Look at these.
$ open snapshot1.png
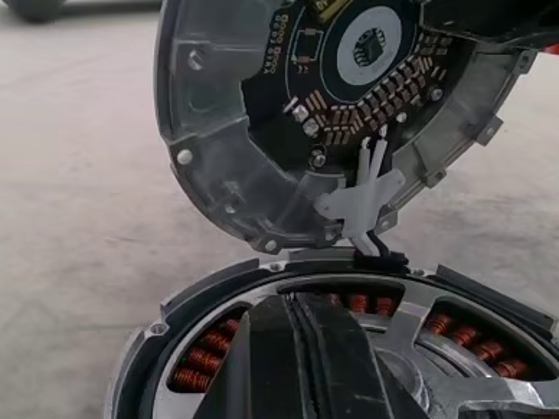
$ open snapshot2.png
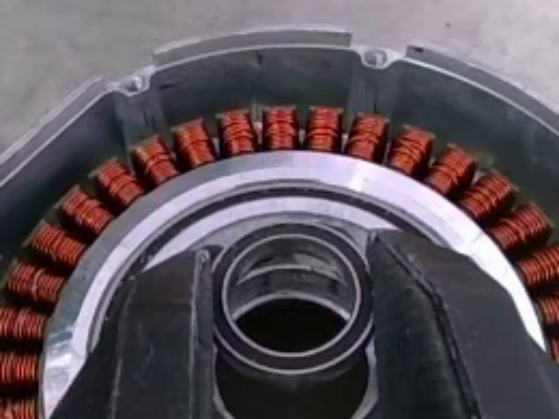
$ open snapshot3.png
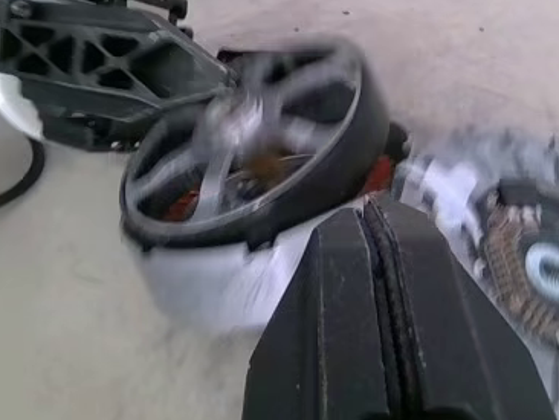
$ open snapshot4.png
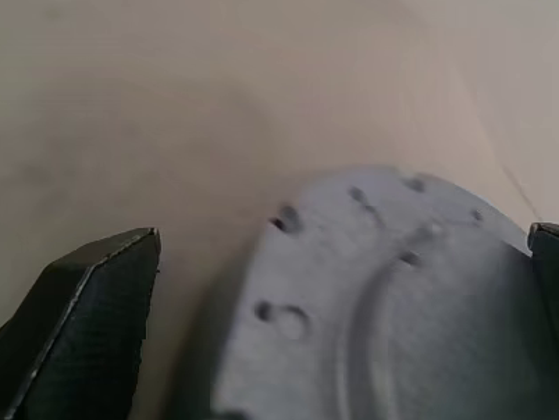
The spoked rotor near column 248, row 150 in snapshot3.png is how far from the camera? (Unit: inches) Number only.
6.6
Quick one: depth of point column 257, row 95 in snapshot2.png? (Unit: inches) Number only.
5.1
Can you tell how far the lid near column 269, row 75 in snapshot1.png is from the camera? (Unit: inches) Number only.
4.5
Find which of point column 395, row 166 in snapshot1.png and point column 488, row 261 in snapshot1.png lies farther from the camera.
point column 488, row 261 in snapshot1.png
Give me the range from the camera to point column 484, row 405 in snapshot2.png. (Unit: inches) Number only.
2.6
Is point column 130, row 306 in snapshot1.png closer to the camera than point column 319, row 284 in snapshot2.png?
Nope
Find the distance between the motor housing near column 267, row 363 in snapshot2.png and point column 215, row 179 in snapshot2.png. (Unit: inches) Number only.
1.2
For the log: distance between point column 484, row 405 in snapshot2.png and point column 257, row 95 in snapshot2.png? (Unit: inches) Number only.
3.0
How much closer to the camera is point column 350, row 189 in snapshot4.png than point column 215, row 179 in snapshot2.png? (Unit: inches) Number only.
0.8
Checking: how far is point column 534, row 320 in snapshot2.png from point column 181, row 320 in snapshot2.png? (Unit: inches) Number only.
2.0
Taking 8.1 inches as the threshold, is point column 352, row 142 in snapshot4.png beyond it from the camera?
Nope
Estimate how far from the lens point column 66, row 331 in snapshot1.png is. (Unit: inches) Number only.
5.5
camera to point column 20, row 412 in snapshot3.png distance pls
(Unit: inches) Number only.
8.1
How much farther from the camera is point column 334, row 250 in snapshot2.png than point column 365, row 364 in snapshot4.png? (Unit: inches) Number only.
1.3
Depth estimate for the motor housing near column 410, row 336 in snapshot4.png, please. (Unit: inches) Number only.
3.2
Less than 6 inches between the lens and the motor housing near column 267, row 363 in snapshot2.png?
Yep
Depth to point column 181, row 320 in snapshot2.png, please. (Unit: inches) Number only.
2.9
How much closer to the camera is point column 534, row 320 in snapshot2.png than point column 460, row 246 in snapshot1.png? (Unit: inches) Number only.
3.7
